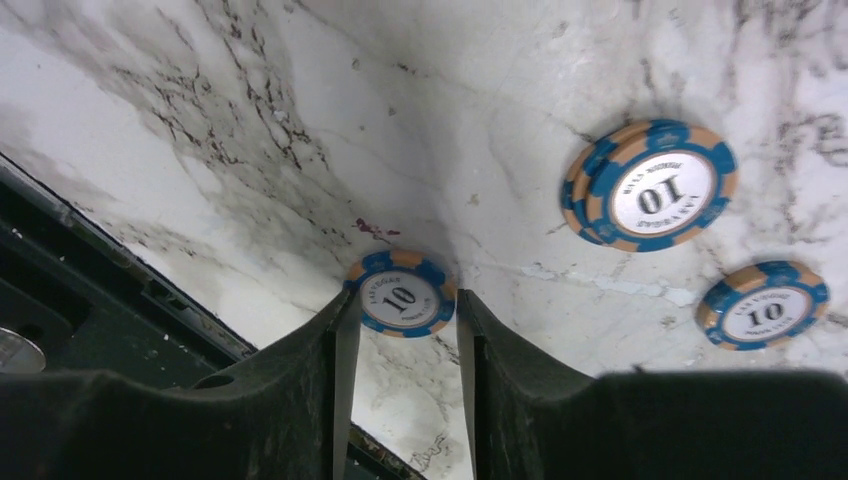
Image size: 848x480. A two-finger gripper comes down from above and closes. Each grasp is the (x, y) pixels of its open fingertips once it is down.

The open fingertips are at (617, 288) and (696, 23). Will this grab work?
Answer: Yes

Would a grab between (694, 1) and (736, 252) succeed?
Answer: No

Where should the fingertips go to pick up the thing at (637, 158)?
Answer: [[597, 55], [674, 276]]

